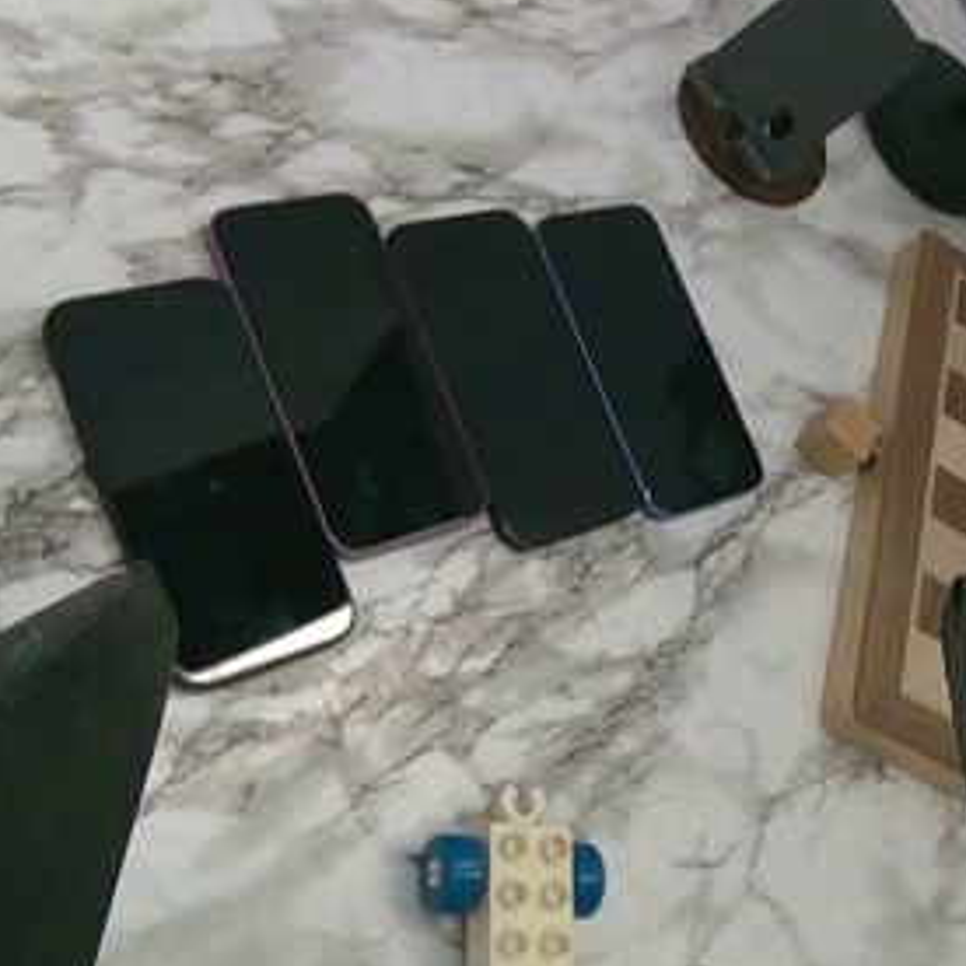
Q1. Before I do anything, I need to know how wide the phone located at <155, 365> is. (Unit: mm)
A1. Probably around 69 millimeters.

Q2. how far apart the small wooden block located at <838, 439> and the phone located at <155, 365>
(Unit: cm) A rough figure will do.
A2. Approximately 31 centimeters.

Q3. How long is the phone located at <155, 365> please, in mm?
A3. 143 millimeters or so.

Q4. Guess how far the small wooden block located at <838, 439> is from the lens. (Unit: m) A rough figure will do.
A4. I'd estimate 0.64 meters.

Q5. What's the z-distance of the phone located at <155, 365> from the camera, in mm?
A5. Estimated at 490 millimeters.

